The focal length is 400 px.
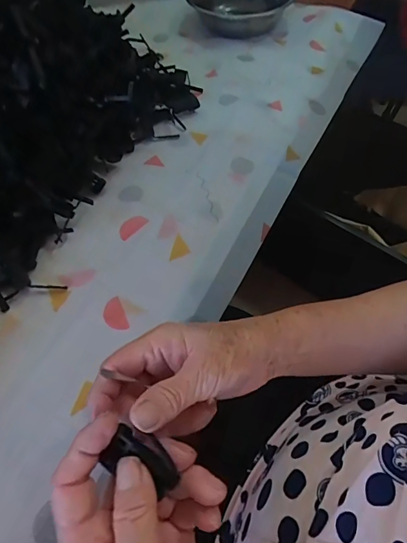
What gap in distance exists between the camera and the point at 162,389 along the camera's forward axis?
254 mm

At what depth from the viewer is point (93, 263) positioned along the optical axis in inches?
17.66

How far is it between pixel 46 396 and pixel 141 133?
1.211 ft

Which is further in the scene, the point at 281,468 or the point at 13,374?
the point at 13,374

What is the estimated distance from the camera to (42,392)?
373 millimetres

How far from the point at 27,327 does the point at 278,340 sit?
0.256m

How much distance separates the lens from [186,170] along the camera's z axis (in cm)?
52.3

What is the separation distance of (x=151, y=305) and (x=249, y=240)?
5.71 inches

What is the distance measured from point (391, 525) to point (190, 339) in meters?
0.155

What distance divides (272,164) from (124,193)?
0.196 meters

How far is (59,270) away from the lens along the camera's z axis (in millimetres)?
447

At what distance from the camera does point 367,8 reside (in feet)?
2.725

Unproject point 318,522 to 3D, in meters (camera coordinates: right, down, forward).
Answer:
(0.074, 0.160, 0.266)

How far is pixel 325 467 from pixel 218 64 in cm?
61.7

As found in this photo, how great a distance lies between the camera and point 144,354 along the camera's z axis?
274mm

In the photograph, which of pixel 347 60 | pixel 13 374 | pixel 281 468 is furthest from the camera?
pixel 347 60

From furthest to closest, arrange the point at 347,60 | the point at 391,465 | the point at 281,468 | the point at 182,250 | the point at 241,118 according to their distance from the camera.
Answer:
the point at 347,60
the point at 241,118
the point at 182,250
the point at 281,468
the point at 391,465

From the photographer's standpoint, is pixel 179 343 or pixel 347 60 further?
pixel 347 60

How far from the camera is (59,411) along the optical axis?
0.363m

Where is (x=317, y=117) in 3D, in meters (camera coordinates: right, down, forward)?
(0.177, -0.240, 0.591)

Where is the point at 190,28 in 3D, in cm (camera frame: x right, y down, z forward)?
(-2.4, -45.4, 70.9)

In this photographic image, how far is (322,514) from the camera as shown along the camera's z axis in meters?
0.269

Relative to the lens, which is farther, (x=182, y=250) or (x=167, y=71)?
(x=167, y=71)
